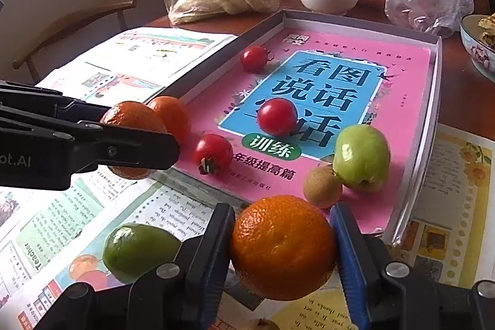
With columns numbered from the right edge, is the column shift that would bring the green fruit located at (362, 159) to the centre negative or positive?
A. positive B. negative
A
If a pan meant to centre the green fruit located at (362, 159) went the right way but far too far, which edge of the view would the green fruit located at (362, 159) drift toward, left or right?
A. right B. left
B
